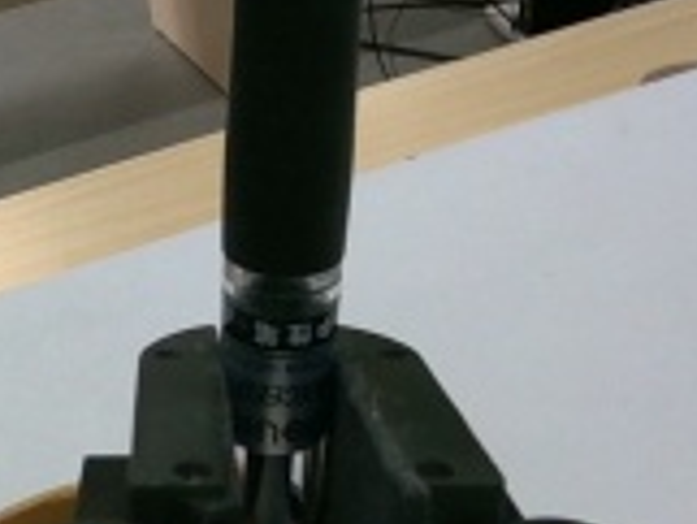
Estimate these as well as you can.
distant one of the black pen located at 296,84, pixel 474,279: pixel 474,279
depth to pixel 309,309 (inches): 3.7
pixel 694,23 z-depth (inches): 19.7
